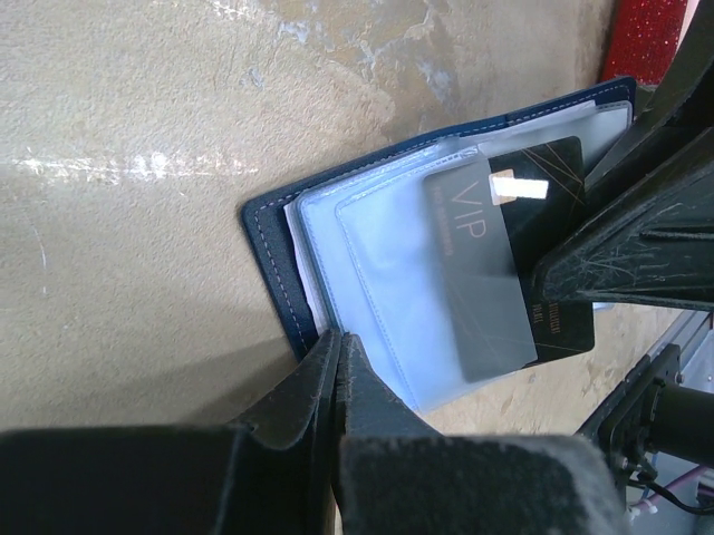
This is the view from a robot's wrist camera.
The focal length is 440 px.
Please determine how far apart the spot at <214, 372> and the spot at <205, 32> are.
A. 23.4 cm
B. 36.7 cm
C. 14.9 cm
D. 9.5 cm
D. 9.5 cm
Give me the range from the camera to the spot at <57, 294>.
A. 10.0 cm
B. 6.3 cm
A. 10.0 cm
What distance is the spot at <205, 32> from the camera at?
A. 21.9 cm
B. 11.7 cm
B. 11.7 cm
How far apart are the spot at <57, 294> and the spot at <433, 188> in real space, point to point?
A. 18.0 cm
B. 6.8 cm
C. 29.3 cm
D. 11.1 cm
D. 11.1 cm
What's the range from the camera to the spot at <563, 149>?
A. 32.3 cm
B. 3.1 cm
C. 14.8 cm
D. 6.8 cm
C. 14.8 cm
